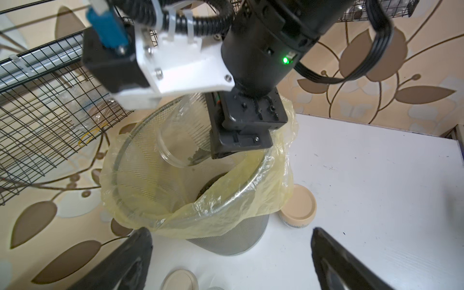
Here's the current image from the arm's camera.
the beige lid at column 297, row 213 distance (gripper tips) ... 11 inches
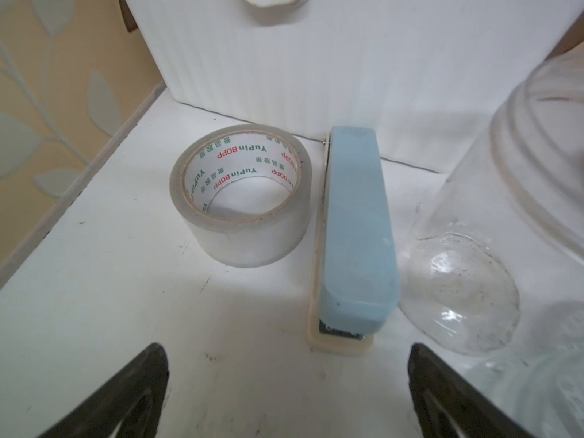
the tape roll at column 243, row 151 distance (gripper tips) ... 6 inches
